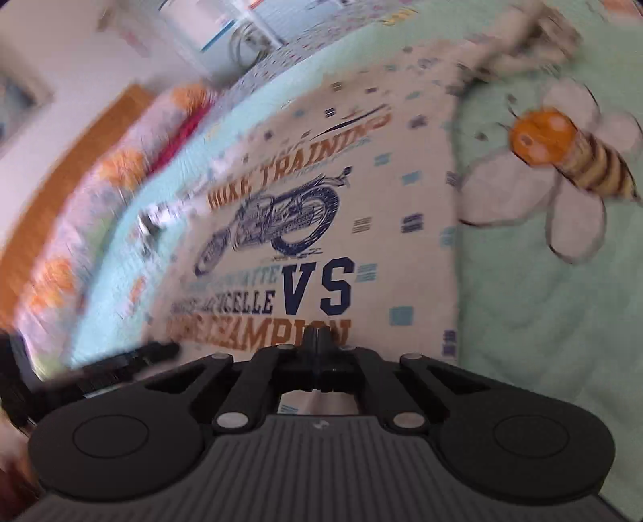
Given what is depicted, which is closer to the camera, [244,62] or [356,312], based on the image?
[356,312]

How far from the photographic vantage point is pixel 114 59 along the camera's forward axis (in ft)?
4.490

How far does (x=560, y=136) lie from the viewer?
117 millimetres

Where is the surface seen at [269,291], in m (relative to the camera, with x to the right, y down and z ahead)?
(-0.036, 0.020, 0.200)

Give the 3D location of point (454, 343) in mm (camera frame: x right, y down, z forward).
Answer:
(53, 32, 110)

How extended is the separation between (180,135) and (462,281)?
1.474 metres

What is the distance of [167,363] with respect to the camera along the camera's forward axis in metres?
0.235

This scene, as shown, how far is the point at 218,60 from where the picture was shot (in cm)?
197.3

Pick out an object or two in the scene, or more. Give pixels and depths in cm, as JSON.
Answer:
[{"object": "T-shirt", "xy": [321, 224], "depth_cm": 20.2}]

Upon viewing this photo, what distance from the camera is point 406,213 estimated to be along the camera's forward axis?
16.0cm

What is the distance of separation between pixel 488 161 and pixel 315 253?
0.120 m

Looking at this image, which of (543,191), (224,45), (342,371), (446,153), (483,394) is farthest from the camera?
(224,45)

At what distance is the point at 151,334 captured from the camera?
0.993ft

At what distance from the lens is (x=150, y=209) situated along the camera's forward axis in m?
0.514

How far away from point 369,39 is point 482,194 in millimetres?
471

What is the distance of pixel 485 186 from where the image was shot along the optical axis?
0.448 feet

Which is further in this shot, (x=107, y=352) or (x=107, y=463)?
(x=107, y=352)

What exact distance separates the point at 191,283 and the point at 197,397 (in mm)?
256
